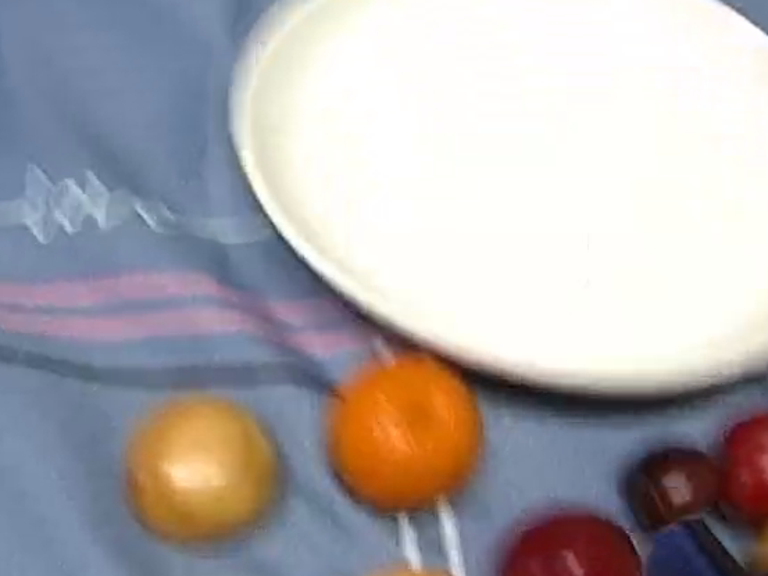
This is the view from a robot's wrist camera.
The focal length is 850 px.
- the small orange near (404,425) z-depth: 0.238 m.
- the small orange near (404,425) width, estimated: 0.045 m.
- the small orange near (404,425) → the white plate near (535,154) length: 0.153 m.
